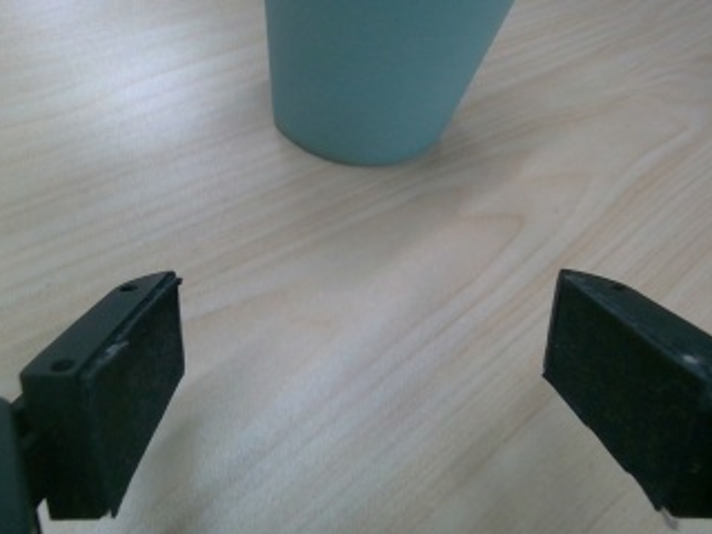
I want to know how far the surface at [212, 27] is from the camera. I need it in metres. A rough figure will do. 0.21 m
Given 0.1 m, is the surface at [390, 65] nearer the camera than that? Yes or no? No
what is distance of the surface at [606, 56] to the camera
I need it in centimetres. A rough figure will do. 26 cm
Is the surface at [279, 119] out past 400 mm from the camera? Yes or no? No
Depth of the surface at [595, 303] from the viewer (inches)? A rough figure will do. 3 in
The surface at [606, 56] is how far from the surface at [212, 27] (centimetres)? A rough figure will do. 20 cm
